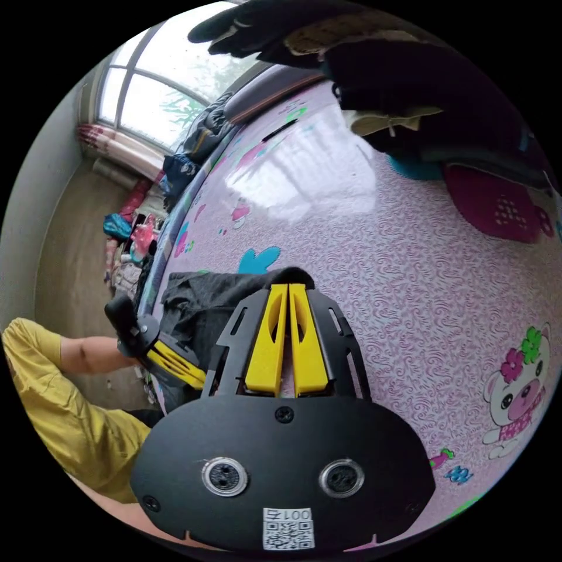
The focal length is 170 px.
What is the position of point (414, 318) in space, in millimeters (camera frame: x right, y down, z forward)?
(101, 24, 103)

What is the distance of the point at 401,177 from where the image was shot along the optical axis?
13.3cm

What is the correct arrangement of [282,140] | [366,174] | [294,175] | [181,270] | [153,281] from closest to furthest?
[366,174] < [294,175] < [282,140] < [181,270] < [153,281]

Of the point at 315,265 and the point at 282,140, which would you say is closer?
the point at 315,265

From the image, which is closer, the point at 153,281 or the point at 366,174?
the point at 366,174

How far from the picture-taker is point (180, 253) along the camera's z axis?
600 mm

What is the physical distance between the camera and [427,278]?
0.338ft

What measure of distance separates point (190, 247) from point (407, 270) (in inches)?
23.83

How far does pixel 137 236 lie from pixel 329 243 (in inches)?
69.16

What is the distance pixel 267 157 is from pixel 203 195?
45.8cm

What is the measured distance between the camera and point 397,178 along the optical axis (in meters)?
0.136

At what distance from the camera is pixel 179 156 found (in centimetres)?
79.5

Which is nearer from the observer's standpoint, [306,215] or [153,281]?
[306,215]

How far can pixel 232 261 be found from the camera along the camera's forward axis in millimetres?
307

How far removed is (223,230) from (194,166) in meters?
0.962

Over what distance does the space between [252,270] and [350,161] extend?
22.5 centimetres

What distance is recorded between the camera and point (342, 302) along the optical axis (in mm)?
149

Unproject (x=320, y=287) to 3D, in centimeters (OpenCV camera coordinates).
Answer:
(3.8, 0.1, 16.9)

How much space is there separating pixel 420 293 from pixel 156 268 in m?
0.986

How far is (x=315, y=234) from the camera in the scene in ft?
0.631

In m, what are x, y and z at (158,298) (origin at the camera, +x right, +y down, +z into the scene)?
(-0.625, 0.058, 0.694)

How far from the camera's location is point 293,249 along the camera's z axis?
0.211m

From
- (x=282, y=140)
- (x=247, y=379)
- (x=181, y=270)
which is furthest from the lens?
(x=181, y=270)
